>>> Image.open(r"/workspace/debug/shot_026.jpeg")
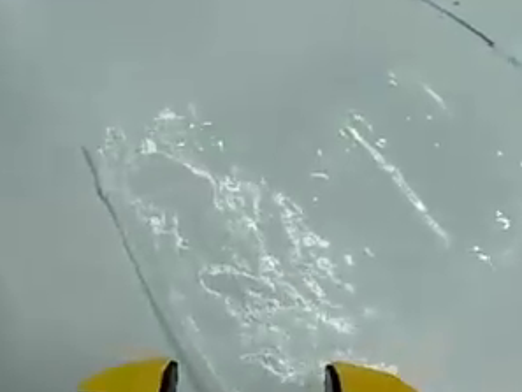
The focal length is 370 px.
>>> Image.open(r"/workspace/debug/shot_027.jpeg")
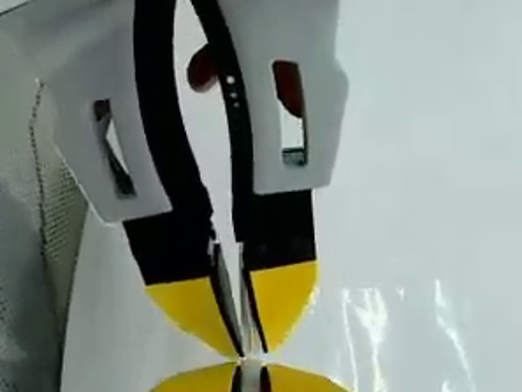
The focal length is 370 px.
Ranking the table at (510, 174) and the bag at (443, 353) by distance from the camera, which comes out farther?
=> the table
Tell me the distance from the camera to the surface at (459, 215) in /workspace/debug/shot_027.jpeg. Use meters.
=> 0.264m
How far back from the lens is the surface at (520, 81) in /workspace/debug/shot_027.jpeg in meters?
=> 0.388m
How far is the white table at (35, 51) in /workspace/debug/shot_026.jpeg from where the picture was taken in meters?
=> 0.222m
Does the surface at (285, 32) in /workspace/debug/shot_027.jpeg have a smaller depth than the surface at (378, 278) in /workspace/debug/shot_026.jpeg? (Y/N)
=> Y
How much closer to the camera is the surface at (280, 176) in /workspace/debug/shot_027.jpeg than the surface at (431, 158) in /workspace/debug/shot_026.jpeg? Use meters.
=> 0.102m
